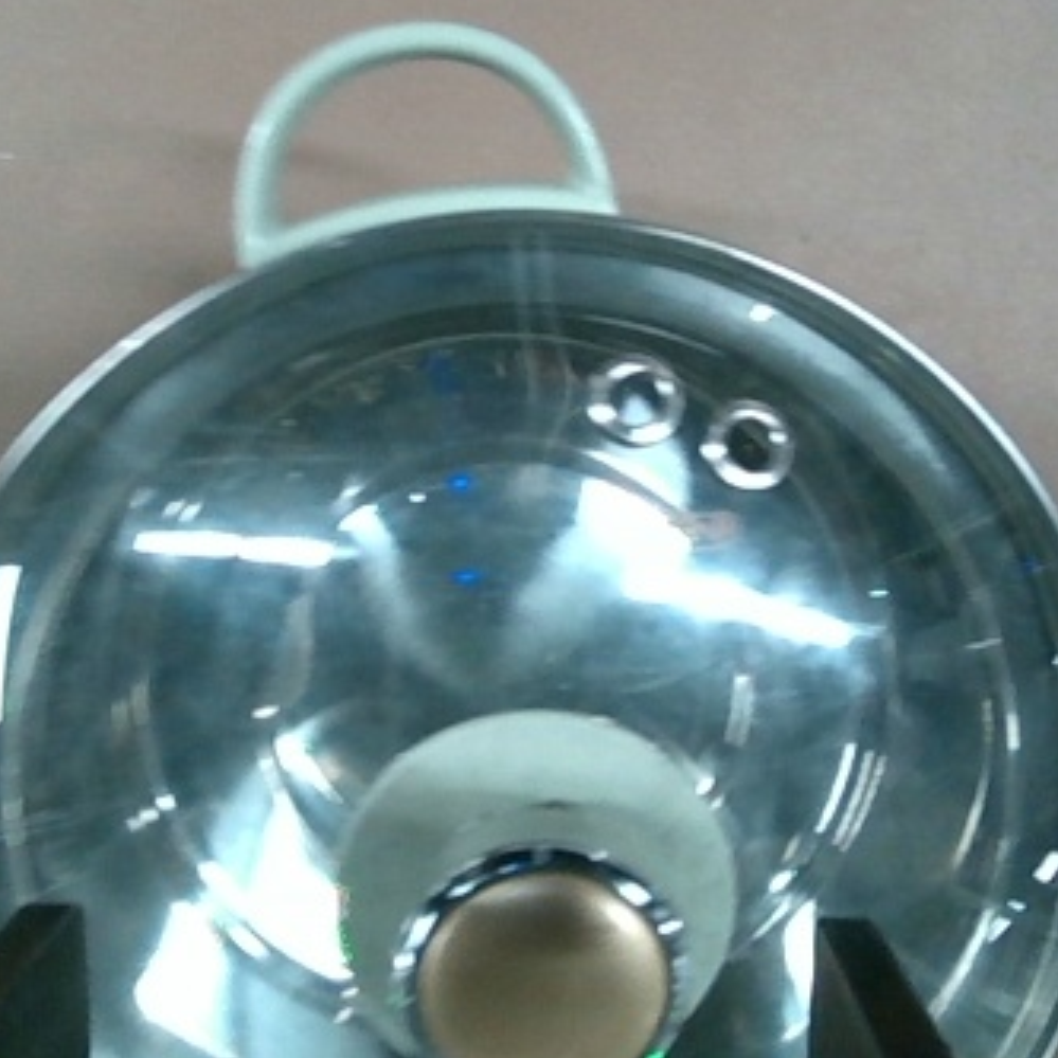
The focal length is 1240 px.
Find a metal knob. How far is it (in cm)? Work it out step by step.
Pixel: (535, 986)
Endpoints: (435, 928), (654, 1038)
Size in the image = sqrt((654 - 435)**2 + (1038 - 928)**2) = 245 px
Actual size ~ 3.9 cm
Depth = focal length * actual size / size in the image = 1240 * 3.9 / 245 = 19.7 cm
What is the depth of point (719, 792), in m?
0.30
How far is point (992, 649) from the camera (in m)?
0.26
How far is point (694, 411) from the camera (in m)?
0.25
